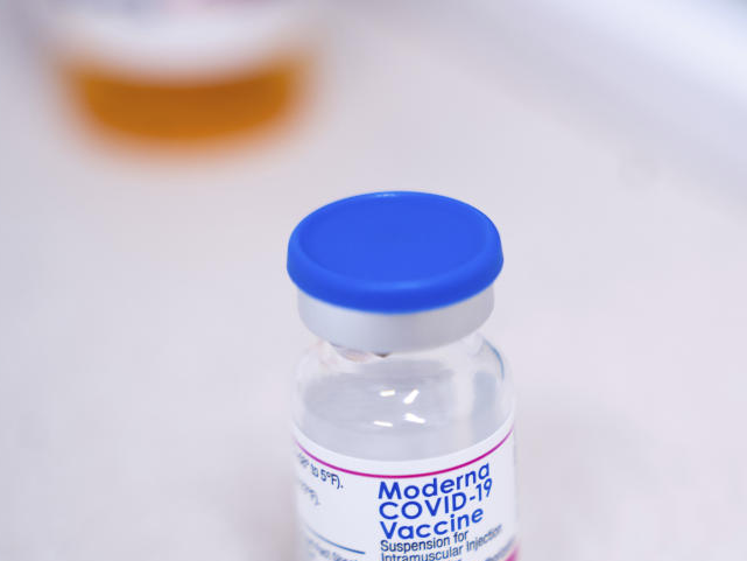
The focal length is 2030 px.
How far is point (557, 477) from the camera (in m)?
0.263
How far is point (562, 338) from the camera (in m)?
0.289
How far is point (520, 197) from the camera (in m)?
0.319
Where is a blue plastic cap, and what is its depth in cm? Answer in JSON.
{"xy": [394, 252], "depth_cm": 20.5}
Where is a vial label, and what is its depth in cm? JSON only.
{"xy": [409, 549], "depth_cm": 21.4}
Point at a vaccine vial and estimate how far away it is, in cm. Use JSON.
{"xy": [402, 437], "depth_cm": 21.7}
